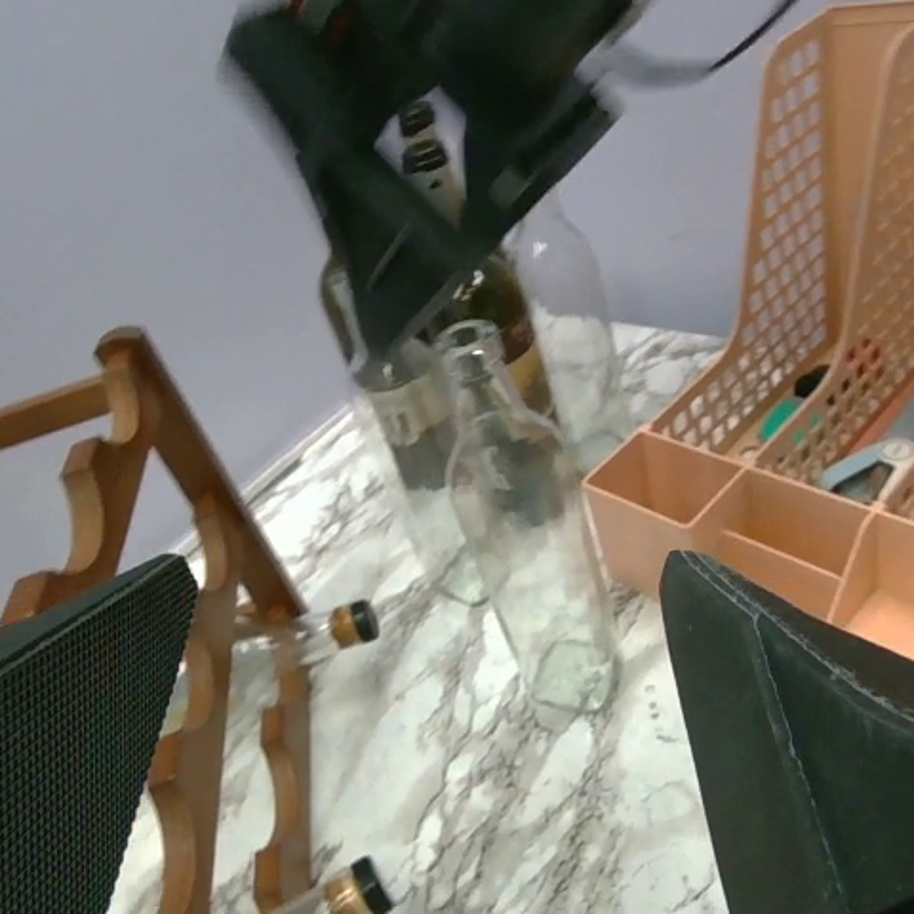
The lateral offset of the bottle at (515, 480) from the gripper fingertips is 3 centimetres right.
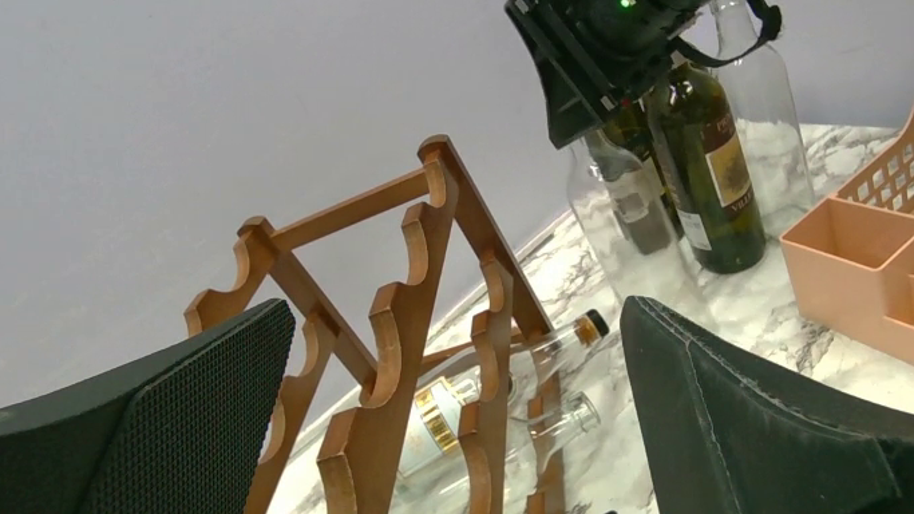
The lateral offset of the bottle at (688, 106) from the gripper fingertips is 19 centimetres right.
